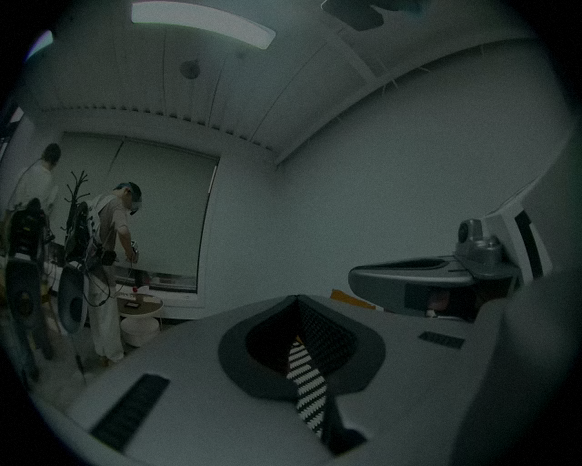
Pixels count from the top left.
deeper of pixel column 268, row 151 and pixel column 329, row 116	Pixel column 268, row 151.
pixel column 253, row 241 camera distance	2.08 metres.
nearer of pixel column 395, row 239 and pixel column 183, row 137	Pixel column 395, row 239.
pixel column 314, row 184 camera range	1.69 metres.
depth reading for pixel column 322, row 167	1.62 metres.
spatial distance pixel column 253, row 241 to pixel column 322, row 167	1.47 metres.
